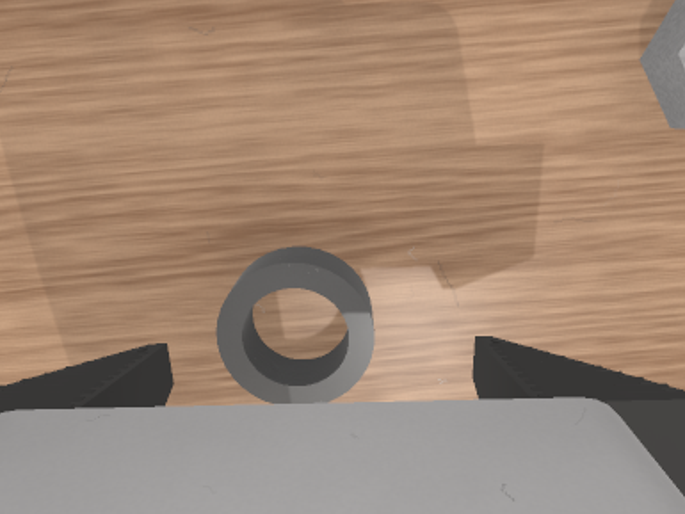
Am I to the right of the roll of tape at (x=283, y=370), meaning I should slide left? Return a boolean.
True
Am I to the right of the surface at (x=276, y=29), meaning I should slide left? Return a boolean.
True
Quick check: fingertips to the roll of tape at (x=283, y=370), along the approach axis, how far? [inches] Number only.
0.9
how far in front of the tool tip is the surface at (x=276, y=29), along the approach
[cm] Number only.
3.7
